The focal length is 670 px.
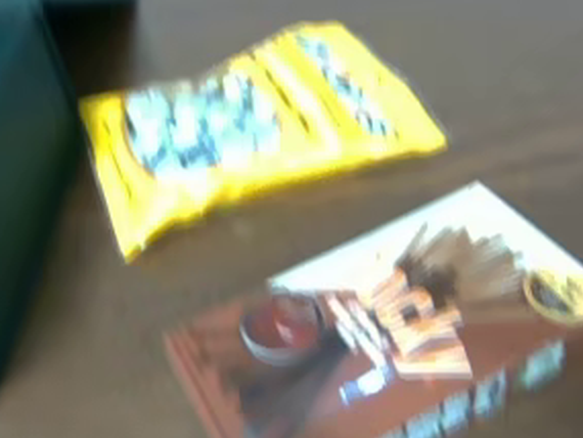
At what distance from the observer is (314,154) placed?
31.9 cm

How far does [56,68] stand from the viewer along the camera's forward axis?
1.125 ft

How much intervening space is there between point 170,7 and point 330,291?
30.4cm

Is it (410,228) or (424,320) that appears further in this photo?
(410,228)

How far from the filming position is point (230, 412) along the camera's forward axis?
221 mm

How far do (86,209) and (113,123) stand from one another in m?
0.048

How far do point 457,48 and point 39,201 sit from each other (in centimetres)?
25.3

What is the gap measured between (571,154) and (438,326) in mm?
142

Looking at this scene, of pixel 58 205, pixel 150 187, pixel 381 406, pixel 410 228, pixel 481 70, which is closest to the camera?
pixel 381 406

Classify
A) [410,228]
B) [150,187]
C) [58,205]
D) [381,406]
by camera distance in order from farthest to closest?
[58,205] → [150,187] → [410,228] → [381,406]

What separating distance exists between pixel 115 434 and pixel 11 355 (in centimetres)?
6.5

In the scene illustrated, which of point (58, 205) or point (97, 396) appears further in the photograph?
point (58, 205)

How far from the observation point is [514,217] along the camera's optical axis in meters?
0.273

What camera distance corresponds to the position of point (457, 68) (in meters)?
0.389

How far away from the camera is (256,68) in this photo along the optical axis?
0.362m

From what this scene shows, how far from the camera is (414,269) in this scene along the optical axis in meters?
0.257

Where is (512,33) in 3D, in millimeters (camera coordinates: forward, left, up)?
(409, -129, 109)

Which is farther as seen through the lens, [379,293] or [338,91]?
[338,91]

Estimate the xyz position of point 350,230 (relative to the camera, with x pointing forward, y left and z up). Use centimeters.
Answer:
(30.7, -2.6, -0.5)

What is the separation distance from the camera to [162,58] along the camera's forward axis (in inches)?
16.85

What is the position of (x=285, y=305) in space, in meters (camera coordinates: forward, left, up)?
(0.251, 0.003, -0.033)

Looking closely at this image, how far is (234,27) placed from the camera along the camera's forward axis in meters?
0.447

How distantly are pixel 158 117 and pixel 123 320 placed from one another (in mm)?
113
